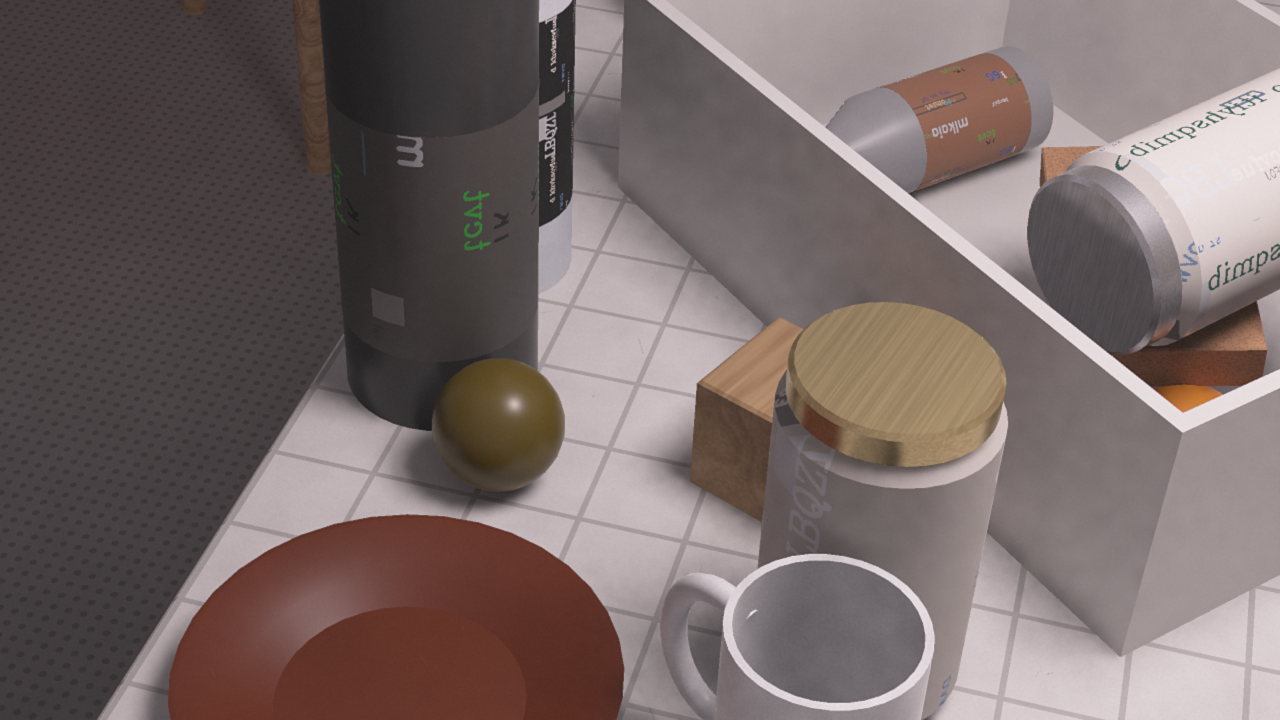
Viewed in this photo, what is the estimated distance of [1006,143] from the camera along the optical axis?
3.393ft

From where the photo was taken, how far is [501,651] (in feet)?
2.57

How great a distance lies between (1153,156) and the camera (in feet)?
2.57

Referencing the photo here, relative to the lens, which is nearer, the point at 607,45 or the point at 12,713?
the point at 607,45

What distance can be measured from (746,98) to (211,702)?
36.0 cm

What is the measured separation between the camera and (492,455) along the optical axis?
82.4 cm

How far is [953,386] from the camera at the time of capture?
0.69 m

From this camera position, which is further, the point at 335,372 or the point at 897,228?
the point at 335,372

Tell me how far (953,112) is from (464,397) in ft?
1.07

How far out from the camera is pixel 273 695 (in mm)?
762

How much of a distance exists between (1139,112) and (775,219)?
0.835ft

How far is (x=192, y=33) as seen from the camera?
234.2 cm

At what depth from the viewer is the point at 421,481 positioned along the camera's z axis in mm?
863

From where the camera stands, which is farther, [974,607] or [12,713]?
[12,713]

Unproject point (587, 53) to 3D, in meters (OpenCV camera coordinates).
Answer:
(-0.030, -0.176, 1.145)

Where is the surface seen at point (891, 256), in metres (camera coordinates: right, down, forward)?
(0.107, -0.044, 0.845)

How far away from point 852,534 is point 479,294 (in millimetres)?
227
